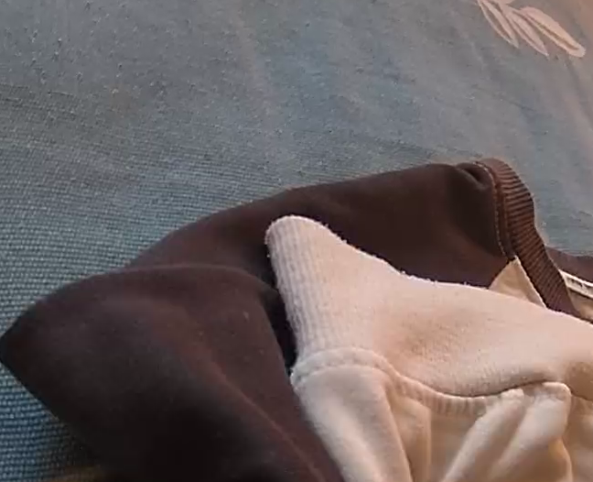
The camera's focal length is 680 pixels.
| measured distance the blue-grey bedspread at pixel [26, 49] to the point at [259, 140] | 8 cm |
| larger camera distance the blue-grey bedspread at pixel [26, 49] or the point at [393, 69] | The point at [393, 69] |
| greater camera distance (the point at [259, 140], the point at [573, 40]) | The point at [573, 40] |
